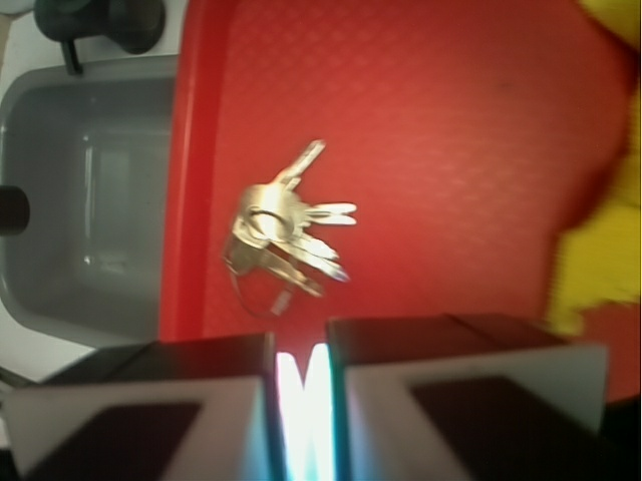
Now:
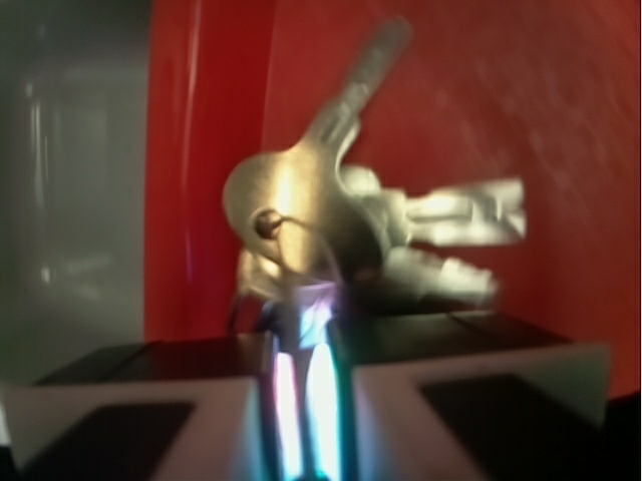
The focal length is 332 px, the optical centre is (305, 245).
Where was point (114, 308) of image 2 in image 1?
[134, 278]
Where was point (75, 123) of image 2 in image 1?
[115, 159]
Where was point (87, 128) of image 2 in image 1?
[123, 162]
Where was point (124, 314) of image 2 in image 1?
[141, 281]
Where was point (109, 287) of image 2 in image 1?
[132, 264]
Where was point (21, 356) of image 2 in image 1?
[68, 311]
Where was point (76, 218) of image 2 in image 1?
[112, 220]
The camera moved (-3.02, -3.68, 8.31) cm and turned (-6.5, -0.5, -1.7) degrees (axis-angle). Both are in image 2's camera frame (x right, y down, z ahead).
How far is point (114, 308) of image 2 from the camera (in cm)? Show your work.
Same point in image 1: (134, 278)
Lens distortion: small
Without the rotation = (134, 278) rotated by (6.5, 0.5, 1.7) degrees = (138, 235)
Parallax in y = 235 − 308 = -73 px
Pixels from centre = 235 − 245 = -10 px
Depth = (focal length × move down − pixels from centre × move ahead) / parallax = (332 × (-3.68) − (-10) × 8.31) / (-73) = (-1221.76 − (-83.1)) / (-73) = -1138.66 / (-73) = 15.6 cm
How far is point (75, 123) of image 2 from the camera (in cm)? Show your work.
Same point in image 1: (115, 159)
Lens distortion: too large to triangulate
Estimated depth ≈ 13.4 cm
